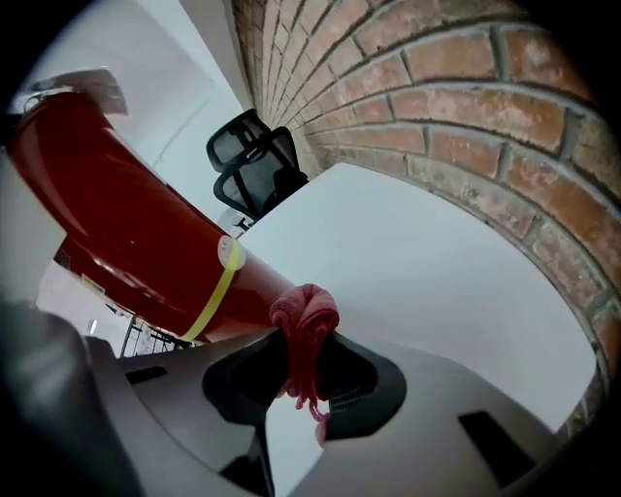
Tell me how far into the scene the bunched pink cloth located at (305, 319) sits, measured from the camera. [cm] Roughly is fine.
9 centimetres

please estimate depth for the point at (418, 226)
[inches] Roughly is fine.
8 inches

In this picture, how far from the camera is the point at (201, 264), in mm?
102 millimetres

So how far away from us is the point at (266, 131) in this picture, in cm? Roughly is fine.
59 centimetres

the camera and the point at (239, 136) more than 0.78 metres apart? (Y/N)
N

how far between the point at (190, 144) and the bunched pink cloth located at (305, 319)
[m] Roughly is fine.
2.92 metres

